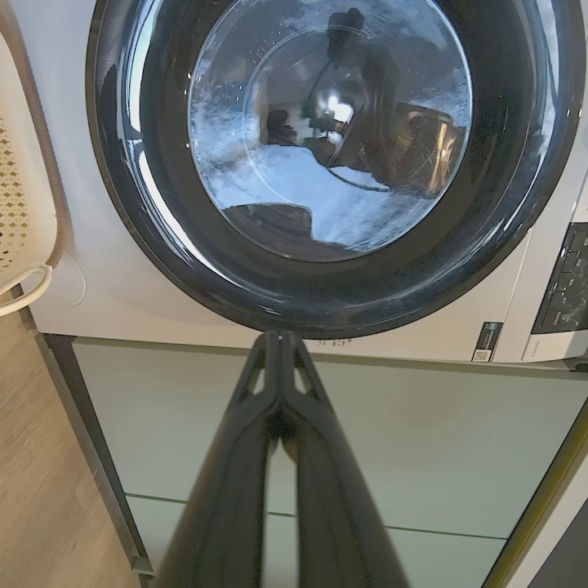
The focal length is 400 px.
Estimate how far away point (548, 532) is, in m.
0.638
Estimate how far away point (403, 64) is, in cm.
39.6
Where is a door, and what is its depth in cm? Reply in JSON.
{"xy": [331, 294], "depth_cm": 48.6}
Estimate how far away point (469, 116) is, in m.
0.398
